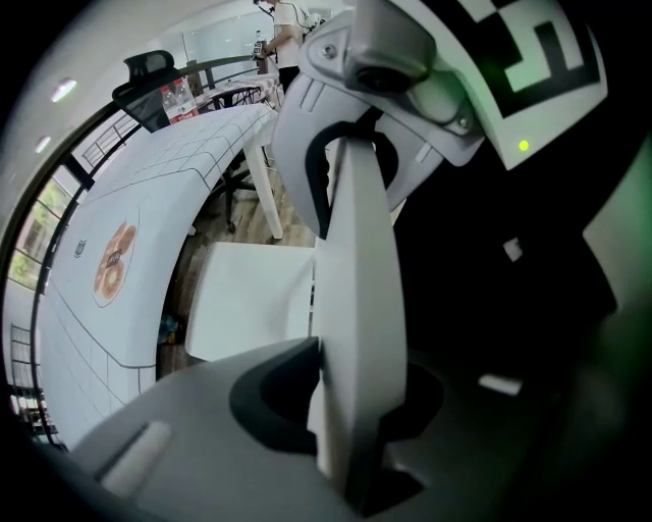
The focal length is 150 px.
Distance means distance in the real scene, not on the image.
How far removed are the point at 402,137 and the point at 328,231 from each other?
3.56 inches

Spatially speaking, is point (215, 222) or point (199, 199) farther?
point (215, 222)

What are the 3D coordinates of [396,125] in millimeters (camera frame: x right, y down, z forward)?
(44, -87, 75)

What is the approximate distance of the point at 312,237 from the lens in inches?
39.18

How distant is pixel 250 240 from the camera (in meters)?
0.935

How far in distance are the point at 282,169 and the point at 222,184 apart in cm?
121.0

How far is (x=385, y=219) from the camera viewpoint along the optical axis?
0.066 meters

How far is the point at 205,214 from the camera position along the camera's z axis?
0.964 meters

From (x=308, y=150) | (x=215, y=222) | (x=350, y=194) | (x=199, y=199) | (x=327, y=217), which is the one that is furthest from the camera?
(x=215, y=222)

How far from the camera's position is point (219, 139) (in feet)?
0.743

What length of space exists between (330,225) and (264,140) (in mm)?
575

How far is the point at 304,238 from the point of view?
3.230 ft

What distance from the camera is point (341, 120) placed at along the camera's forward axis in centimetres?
7.3

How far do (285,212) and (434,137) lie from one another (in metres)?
1.079

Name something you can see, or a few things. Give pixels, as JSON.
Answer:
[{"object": "backrest", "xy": [350, 305]}]

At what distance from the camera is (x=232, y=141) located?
0.253m

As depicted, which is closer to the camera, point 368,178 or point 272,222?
point 368,178

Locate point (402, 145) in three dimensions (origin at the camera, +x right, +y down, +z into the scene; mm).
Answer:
(51, -80, 85)
